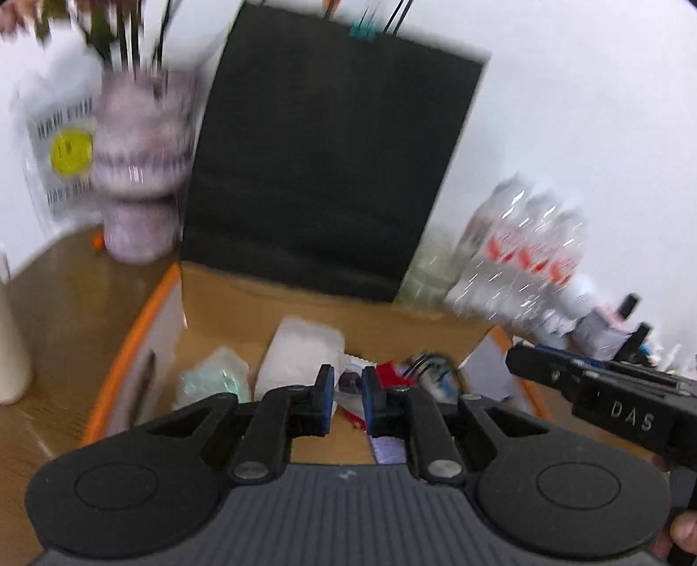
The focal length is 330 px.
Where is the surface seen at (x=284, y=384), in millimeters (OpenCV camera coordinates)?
(-48, 76, 237)

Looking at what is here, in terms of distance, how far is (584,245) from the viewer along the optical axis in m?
0.464

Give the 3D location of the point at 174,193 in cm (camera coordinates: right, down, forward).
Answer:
(-21.2, -11.1, 35.2)

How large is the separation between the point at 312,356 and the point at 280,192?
0.164 meters

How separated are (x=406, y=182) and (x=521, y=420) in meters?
0.266

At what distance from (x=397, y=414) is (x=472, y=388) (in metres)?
0.281

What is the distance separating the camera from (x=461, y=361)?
1.160 ft

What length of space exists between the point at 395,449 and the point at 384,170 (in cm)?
25.0

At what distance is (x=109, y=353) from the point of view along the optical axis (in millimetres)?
239

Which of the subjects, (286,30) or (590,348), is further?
(590,348)

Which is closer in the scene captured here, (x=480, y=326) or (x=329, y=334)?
(x=329, y=334)

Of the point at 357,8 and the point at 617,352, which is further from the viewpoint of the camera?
the point at 617,352

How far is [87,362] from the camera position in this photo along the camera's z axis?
0.721ft

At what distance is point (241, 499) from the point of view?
4.8 cm

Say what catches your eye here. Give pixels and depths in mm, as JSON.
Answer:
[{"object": "greenish packet", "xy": [213, 380], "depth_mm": 200}, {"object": "orange cardboard box", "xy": [129, 349], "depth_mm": 173}]

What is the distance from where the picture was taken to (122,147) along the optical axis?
26.1 cm

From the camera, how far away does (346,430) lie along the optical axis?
0.844 ft

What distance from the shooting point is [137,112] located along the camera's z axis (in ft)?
0.814
